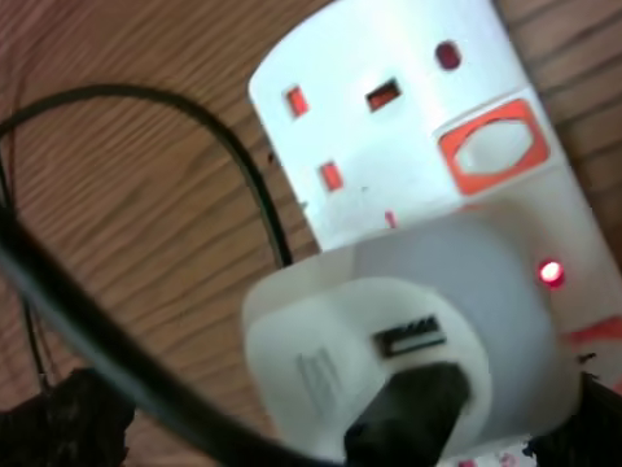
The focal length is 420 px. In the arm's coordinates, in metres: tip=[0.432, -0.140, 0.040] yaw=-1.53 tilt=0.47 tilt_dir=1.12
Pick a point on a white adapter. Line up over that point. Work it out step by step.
White adapter: at (368, 311)
Going straight down, the gripper lands at: (338, 386)
Error right in the image ~ 0.010 m
Error up in the image ~ 0.024 m
Image right, in the arm's axes = (cos(yaw), sin(yaw)) = (cos(-1.53), sin(-1.53)) = (0.041, -0.999)
Image up, in the arm's axes = (-sin(yaw), cos(yaw)) = (0.999, 0.041)
Move = error right * image right + error up * image up = 0.010 * (0.041, -0.999) + 0.024 * (0.999, 0.041) = (0.024, -0.009) m
New position = tip + move = (0.432, -0.140) + (0.024, -0.009) = (0.456, -0.149) m
Distance to move = sqrt(0.024**2 + (-0.009)**2) = 0.026 m
Lined up before the move (within 0.02 m)? 0.026 >= 0.02, so no
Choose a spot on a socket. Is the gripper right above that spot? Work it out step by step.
Socket: at (384, 117)
Going straight down, the gripper lands at: (338, 386)
Error right in the image ~ 0.000 m
Error up in the image ~ 0.060 m
Image right, in the arm's axes = (cos(yaw), sin(yaw)) = (cos(-1.53), sin(-1.53)) = (0.041, -0.999)
Image up, in the arm's axes = (-sin(yaw), cos(yaw)) = (0.999, 0.041)
Move = error right * image right + error up * image up = 0.000 * (0.041, -0.999) + 0.060 * (0.999, 0.041) = (0.060, 0.002) m
New position = tip + move = (0.432, -0.140) + (0.060, 0.002) = (0.492, -0.138) m
Distance to move = sqrt(0.060**2 + 0.002**2) = 0.060 m
Lined up (within 0.02 m)? 0.060 >= 0.02, so no
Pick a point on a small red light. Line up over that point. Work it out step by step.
Small red light: at (552, 271)
Going straight down, the gripper lands at: (338, 386)
Error right in the image ~ 0.041 m
Error up in the image ~ 0.026 m
Image right, in the arm's axes = (cos(yaw), sin(yaw)) = (cos(-1.53), sin(-1.53)) = (0.041, -0.999)
Image up, in the arm's axes = (-sin(yaw), cos(yaw)) = (0.999, 0.041)
Move = error right * image right + error up * image up = 0.041 * (0.041, -0.999) + 0.026 * (0.999, 0.041) = (0.028, -0.040) m
New position = tip + move = (0.432, -0.140) + (0.028, -0.040) = (0.460, -0.180) m
Distance to move = sqrt(0.028**2 + (-0.040)**2) = 0.049 m
Lined up before the move (within 0.02 m)? 0.049 >= 0.02, so no
